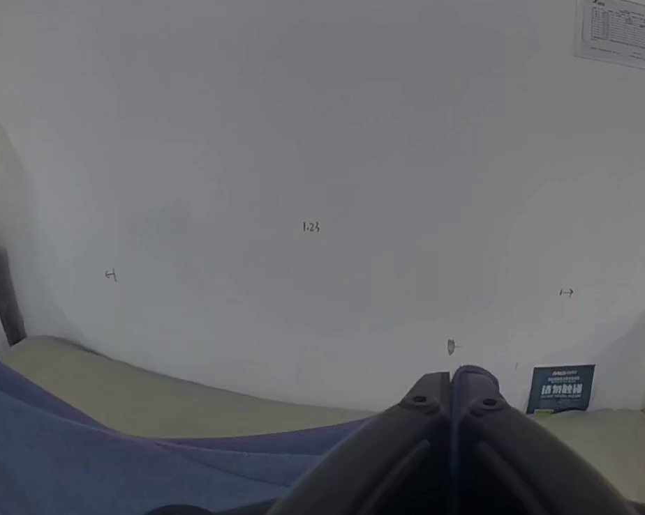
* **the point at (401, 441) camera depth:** 79 mm
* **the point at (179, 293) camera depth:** 1056 mm
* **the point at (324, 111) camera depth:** 816 mm
